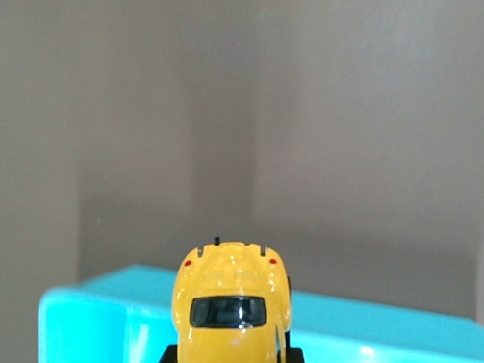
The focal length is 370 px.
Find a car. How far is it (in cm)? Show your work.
Position in the image: (232, 291)
Edges: (178, 350), (285, 350)
Apparent size = 285 − 178 = 107 px
Physical size ≈ 3.8 cm
Distance = focal length × physical size ÷ apparent size = 370 × 3.8 ÷ 107 = 13.1 cm
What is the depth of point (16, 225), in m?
0.327
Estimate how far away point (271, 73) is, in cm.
28.3
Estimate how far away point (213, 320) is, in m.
0.127
